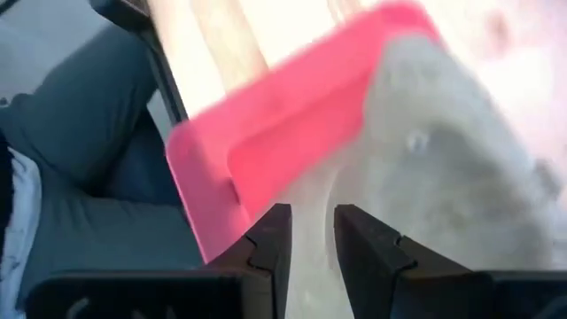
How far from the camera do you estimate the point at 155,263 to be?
45.8cm

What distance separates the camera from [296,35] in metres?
0.260

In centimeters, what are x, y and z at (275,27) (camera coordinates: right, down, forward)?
(-0.9, -12.4, 26.6)

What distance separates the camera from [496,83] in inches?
8.22

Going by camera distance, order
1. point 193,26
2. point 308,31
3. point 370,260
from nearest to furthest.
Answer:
point 370,260 → point 308,31 → point 193,26

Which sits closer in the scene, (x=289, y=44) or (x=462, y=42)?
(x=462, y=42)

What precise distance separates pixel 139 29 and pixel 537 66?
0.353 metres

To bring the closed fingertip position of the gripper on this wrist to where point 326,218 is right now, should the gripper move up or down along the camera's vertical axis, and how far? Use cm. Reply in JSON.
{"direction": "down", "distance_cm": 2.7}

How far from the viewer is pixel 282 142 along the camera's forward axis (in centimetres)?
25.4

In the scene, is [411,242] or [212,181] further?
[212,181]

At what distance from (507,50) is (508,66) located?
1.2 centimetres

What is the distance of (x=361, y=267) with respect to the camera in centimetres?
7.8

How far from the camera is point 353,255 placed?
8.4 cm

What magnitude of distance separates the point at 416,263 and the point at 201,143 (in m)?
0.202

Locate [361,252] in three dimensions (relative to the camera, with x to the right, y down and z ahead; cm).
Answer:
(2.0, 2.4, 7.7)

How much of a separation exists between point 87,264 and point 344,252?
0.511 meters

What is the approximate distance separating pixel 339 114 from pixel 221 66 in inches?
5.04

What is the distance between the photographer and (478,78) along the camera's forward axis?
213 mm

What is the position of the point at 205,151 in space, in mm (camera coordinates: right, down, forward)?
(-67, -8, 243)

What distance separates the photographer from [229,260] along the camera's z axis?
6.3cm

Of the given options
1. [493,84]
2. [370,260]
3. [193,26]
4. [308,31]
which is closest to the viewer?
[370,260]

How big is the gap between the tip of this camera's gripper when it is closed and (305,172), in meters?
0.137

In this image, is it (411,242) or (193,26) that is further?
(193,26)

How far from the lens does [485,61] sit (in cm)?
21.1

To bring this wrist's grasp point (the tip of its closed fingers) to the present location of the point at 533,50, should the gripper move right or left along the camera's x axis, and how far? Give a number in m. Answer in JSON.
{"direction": "right", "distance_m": 0.165}

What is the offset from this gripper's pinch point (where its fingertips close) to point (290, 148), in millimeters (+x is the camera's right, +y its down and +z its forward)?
(-7, -30, 142)

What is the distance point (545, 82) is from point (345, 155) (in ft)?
0.481
